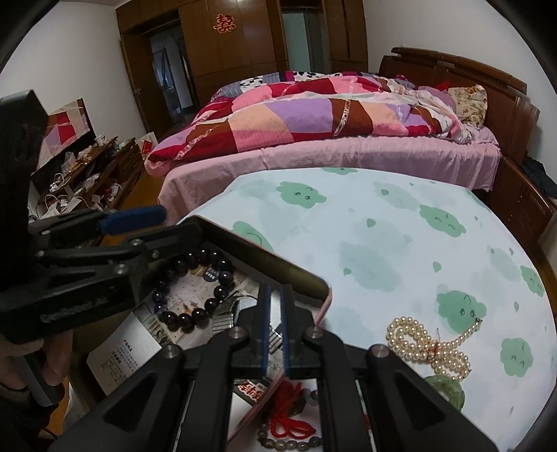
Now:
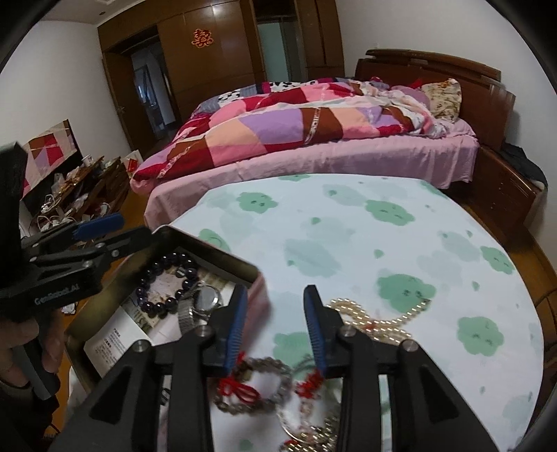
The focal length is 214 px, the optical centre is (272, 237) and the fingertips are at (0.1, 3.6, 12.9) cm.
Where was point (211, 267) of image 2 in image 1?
[251, 271]
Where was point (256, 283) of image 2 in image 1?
[325, 302]
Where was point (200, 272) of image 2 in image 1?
[236, 276]
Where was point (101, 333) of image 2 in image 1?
[108, 344]
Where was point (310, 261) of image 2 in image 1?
[367, 271]
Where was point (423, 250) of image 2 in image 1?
[475, 266]
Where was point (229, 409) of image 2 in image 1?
[276, 446]
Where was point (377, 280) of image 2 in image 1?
[436, 297]
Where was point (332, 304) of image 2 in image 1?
[395, 324]
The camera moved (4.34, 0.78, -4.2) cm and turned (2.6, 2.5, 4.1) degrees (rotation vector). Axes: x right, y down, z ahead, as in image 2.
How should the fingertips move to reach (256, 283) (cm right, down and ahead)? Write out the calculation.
In image 1: (325, 302)
Lens distortion: small
Without the rotation = (325, 302) rotated by (-2.6, -2.5, -4.1) degrees = (321, 308)
Shift in x = 321 - 256 = 65 px
Pixels from centre = 321 - 272 = 49 px
Depth = (focal length * move right - pixels from centre * move ahead) / shift = (214 * 4.34 - 49 * (-4.2)) / 65 = (928.76 - (-205.8)) / 65 = 1134.56 / 65 = 17.5 cm
Right of the camera = (x - centre x) * depth / focal length = (256 - 272) * 17.5 / 214 = -1.3 cm
Down from the camera = (y - centre y) * depth / focal length = (283 - 237) * 17.5 / 214 = 3.8 cm
From the fingertips = (right, down, depth) - fingertips = (-1.3, 3.8, 17.5) - (0.1, 3.6, 12.9) = (-1.4, 0.2, 4.6) cm
Between the fingers? no
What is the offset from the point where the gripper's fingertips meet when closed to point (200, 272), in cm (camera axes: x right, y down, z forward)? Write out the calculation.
In image 1: (236, 276)
Lens distortion: too large to triangulate
Depth: about 23.3 cm
Right of the camera: about -8.2 cm
Down from the camera: about 4.0 cm
From the fingertips = (right, down, depth) - fingertips = (-8.2, 4.0, 23.3) - (0.1, 3.6, 12.9) = (-8.3, 0.4, 10.4) cm
Between the fingers? no
